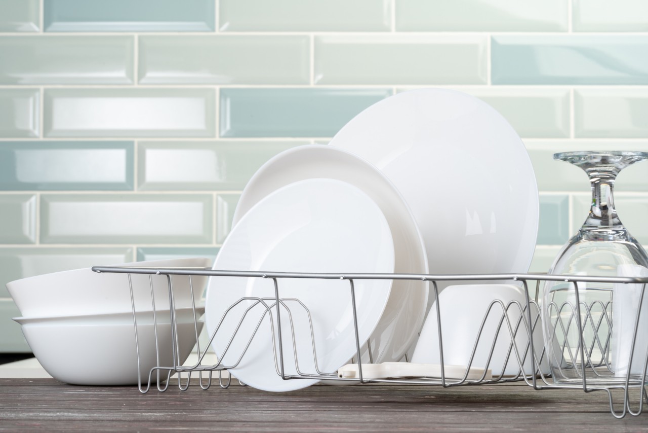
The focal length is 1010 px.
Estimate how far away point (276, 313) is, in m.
0.713
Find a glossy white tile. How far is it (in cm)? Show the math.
Location: (129, 113)
Endpoints: (45, 113), (215, 113)
Apparent size = 215 - 45 = 170 px
Real size ≈ 21.3 cm
Depth = focal length × real size / apparent size = 1010 × 21.3 / 170 = 126.5 cm
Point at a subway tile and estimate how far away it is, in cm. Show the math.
Location: (400, 59)
Endpoints: (315, 59), (486, 59)
Apparent size = 486 - 315 = 171 px
Real size ≈ 21.4 cm
Depth = focal length × real size / apparent size = 1010 × 21.4 / 171 = 126.4 cm
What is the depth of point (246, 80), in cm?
126.8
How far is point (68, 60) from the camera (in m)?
1.275
